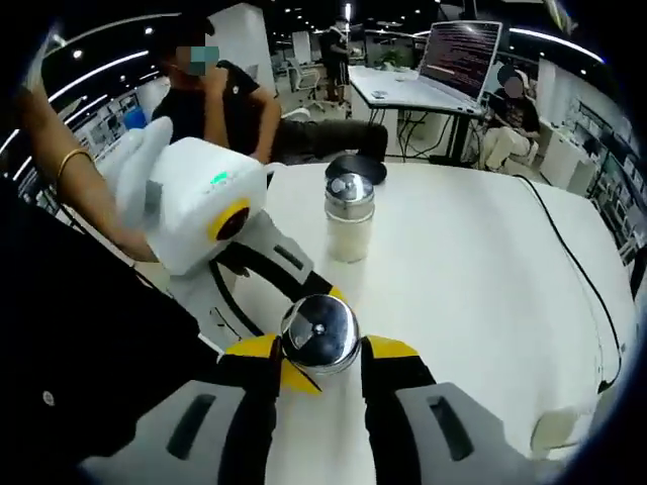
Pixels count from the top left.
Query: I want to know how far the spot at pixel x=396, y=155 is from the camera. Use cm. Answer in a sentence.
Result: Seen from the camera, the spot at pixel x=396, y=155 lies at a depth of 181.2 cm.
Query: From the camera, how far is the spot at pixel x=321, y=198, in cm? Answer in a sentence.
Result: In this image, the depth of the spot at pixel x=321, y=198 is roughly 31.3 cm.
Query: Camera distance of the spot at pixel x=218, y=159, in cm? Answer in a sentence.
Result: The camera's distance to the spot at pixel x=218, y=159 comes out to 8.2 cm.
